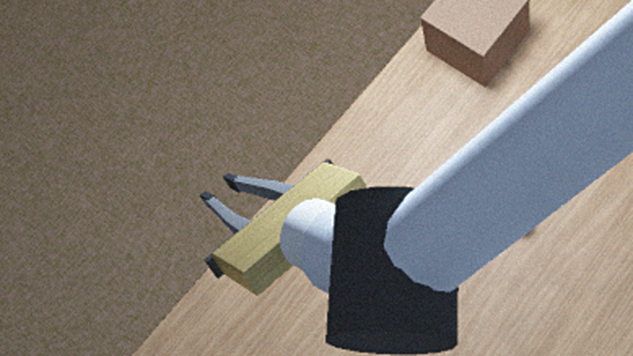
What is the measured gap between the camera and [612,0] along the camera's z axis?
1273 mm

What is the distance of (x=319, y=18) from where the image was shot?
217.3 cm

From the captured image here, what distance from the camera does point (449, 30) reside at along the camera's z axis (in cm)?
120.0

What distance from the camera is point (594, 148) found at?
19.87 inches

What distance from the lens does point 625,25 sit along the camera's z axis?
0.482m

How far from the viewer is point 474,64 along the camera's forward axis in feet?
4.006

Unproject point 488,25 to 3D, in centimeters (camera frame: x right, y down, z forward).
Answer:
(22.4, -19.9, 119.1)

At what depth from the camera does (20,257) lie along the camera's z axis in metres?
2.110

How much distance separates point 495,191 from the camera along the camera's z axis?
0.539 metres

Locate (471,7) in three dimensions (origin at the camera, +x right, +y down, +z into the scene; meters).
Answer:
(0.203, -0.225, 1.205)

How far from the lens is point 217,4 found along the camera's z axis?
7.353 ft
